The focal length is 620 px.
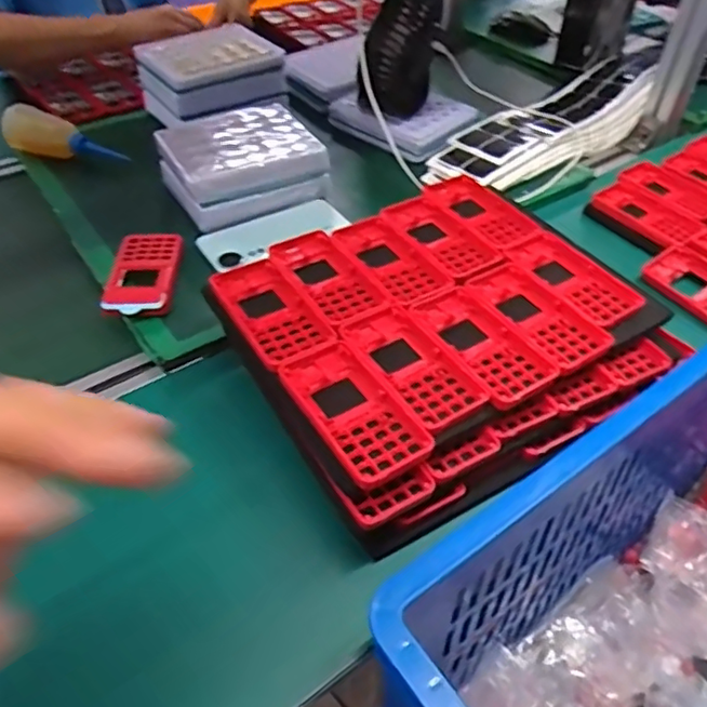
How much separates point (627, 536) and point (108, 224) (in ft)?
2.365

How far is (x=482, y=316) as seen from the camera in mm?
534

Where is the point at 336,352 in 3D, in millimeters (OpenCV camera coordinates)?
(-13, 0, 493)

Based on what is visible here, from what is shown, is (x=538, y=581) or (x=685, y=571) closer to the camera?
(x=538, y=581)

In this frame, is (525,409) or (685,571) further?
(685,571)

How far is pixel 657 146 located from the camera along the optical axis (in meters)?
0.878

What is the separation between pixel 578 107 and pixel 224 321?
0.652m

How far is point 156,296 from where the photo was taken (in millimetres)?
593

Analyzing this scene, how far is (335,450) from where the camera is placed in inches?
17.46

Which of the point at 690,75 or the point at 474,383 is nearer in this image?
the point at 474,383

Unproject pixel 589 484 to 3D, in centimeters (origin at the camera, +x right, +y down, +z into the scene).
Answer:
(18.0, 10.0, 47.5)

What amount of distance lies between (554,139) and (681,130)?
232 millimetres

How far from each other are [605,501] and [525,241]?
0.251 metres

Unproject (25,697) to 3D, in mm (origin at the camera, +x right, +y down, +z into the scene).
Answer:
(-193, 203, 367)

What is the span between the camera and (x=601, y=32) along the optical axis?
1003 millimetres

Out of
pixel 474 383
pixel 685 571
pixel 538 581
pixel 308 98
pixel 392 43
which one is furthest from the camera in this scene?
pixel 308 98

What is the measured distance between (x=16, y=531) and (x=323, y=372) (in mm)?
361

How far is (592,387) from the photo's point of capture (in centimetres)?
52.4

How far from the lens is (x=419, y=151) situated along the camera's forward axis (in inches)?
31.91

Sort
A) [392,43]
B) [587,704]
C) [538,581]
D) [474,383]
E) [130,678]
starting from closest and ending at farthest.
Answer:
1. [130,678]
2. [474,383]
3. [538,581]
4. [587,704]
5. [392,43]

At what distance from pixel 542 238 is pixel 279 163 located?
30.7 cm

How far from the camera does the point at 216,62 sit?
0.798 m

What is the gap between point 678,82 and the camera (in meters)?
0.829
